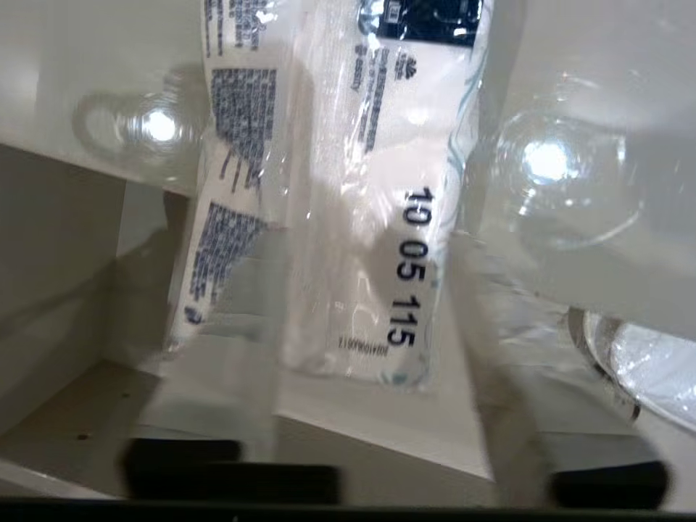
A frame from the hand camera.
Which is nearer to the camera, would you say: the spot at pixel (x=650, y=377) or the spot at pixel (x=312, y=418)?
spot at pixel (x=650, y=377)
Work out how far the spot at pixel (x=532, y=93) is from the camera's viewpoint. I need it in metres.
0.207
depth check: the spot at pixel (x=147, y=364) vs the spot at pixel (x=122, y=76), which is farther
spot at pixel (x=147, y=364)
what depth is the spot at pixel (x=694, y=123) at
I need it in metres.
0.208
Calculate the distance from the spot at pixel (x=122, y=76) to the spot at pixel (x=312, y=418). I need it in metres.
0.359
